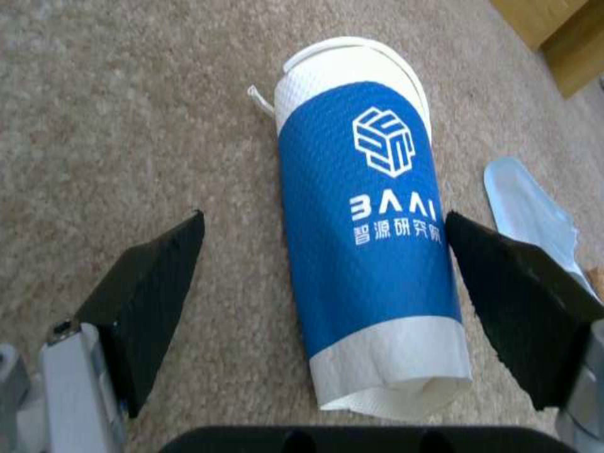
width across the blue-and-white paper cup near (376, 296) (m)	0.068
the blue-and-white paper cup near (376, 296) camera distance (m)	0.112
